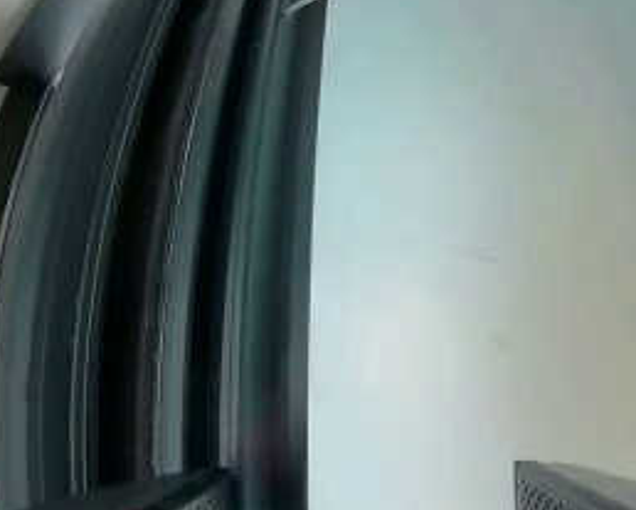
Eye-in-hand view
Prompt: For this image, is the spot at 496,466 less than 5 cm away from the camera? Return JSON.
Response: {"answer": false}

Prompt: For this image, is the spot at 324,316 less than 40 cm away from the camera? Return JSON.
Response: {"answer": true}

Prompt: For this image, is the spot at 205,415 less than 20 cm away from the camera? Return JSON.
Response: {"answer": true}

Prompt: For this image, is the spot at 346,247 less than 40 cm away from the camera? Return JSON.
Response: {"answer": true}

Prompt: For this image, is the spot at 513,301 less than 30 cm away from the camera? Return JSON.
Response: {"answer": true}

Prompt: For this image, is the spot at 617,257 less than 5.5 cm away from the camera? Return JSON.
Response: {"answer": false}

